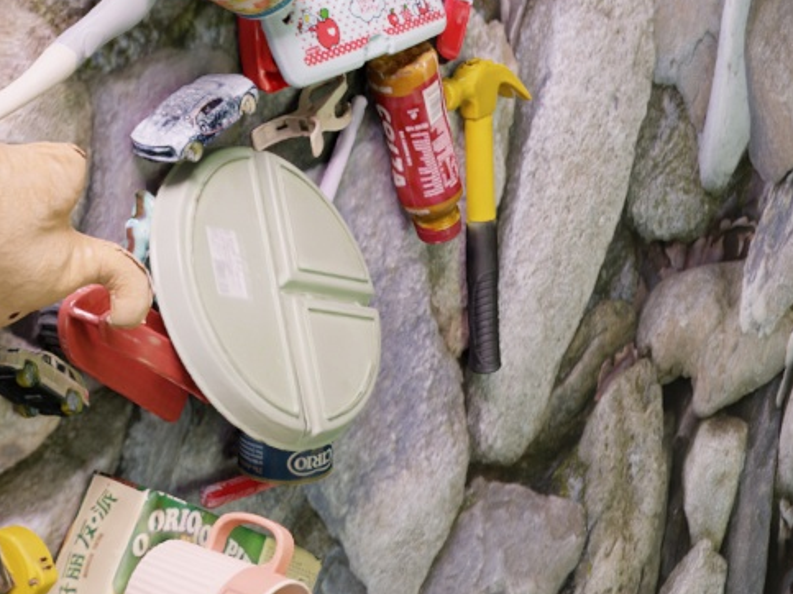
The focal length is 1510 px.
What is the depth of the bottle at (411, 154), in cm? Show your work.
Edge pixels: (398, 53), (450, 241)
Physical span parallel to the image plane ≈ 16.2 cm
Span in pixels = √((450 - 398)² + (241 - 53)²) = 195 px
Depth = focal length × physical span / span in pixels = 1510 × 16.2 / 195 = 125.4 cm
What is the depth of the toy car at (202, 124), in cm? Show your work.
Edge pixels: (147, 160), (244, 76)
Physical span parallel to the image plane ≈ 8.8 cm
Span in pixels = √((244 - 147)² + (160 - 76)²) = 128 px
Depth = focal length × physical span / span in pixels = 1510 × 8.8 / 128 = 103.8 cm
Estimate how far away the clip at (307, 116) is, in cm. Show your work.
Edge pixels: (256, 150), (348, 75)
Physical span parallel to the image plane ≈ 9.0 cm
Span in pixels = √((348 - 256)² + (150 - 75)²) = 119 px
Depth = focal length × physical span / span in pixels = 1510 × 9.0 / 119 = 114.2 cm
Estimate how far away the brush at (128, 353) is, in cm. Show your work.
Edge pixels: (56, 309), (203, 397)
Physical span parallel to the image plane ≈ 11.5 cm
Span in pixels = √((203 - 56)² + (397 - 309)²) = 171 px
Depth = focal length × physical span / span in pixels = 1510 × 11.5 / 171 = 101.5 cm
